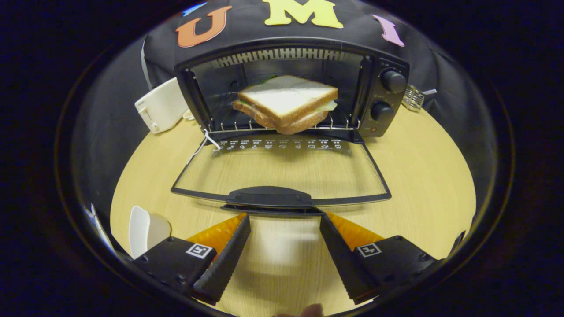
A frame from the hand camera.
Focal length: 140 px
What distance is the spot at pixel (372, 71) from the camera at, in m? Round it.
About 0.12 m from the camera.
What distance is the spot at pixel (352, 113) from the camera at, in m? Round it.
About 0.19 m from the camera.
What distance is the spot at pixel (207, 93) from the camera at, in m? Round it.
About 0.18 m from the camera.
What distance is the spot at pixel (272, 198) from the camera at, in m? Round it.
About 0.15 m from the camera.
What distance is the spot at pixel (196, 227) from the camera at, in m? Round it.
About 0.15 m from the camera.
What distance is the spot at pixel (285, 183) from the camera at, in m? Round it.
About 0.19 m from the camera.
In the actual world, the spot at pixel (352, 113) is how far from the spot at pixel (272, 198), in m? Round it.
approx 0.18 m
